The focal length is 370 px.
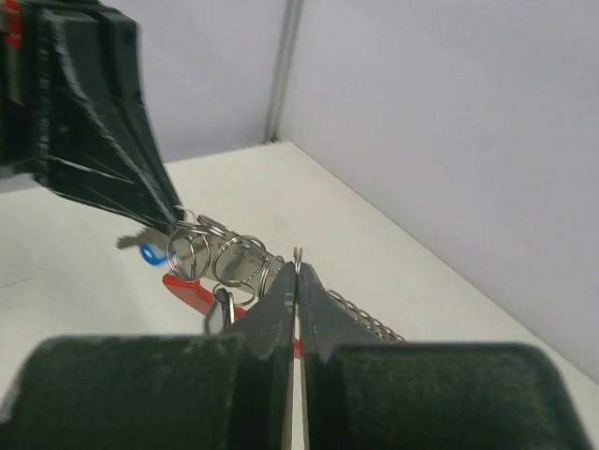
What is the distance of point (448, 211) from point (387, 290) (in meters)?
0.193

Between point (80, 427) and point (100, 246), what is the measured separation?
60.7cm

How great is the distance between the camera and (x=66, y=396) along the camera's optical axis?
0.031m

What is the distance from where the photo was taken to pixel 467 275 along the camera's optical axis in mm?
681

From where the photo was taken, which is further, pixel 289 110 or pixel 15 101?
pixel 289 110

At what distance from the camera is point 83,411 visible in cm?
3.0

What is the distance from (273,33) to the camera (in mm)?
824

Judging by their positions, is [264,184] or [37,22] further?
[264,184]

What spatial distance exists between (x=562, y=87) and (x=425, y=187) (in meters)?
0.260

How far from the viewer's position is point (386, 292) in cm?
61.4

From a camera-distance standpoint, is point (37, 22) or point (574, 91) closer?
point (37, 22)

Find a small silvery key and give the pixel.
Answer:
[222, 310]

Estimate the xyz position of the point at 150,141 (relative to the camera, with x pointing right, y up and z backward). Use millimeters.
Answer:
(-90, 53, -217)

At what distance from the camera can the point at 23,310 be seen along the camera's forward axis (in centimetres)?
45.7

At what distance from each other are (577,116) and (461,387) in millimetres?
606

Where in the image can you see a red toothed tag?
(189,288)

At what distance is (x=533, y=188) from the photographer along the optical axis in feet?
1.816

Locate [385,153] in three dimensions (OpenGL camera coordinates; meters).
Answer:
(0.172, 0.155, -0.742)

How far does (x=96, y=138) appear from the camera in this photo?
207 mm
